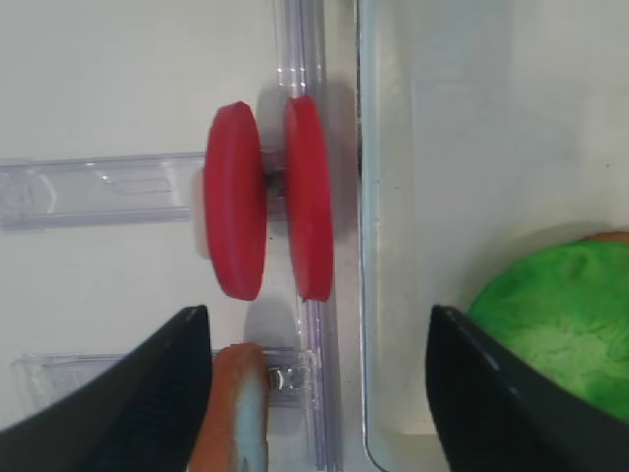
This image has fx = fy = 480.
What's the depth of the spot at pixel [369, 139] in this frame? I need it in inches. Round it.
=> ~9 inches.
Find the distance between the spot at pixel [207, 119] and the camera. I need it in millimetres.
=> ~235 millimetres.
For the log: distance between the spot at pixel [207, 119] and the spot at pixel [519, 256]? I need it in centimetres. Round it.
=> ~17 centimetres.
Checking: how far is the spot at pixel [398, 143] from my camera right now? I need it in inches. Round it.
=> ~9 inches.
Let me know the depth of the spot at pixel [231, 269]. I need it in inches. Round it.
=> ~7 inches.
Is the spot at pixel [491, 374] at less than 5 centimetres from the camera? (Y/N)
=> N.
